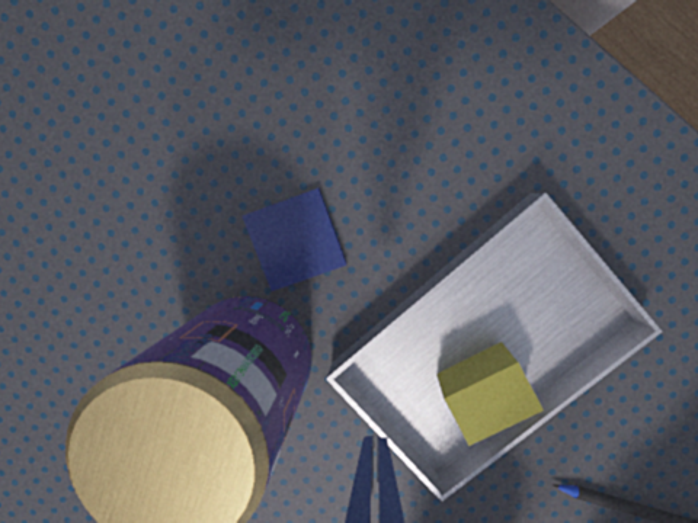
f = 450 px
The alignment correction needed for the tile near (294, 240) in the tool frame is 4.6 centimetres to the left and 6.6 centimetres up.
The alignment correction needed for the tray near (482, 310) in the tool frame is 6.0 centimetres to the right and 2.6 centimetres up.
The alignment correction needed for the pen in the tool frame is 14.6 centimetres to the right and 9.0 centimetres down.
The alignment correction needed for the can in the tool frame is 6.3 centimetres to the left and 2.0 centimetres up.
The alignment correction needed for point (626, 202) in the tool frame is 13.6 centimetres to the right and 8.7 centimetres up.
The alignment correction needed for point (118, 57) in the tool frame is 14.0 centimetres to the left and 16.4 centimetres up.
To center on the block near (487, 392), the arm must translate right.
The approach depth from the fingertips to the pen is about 7.7 centimetres.
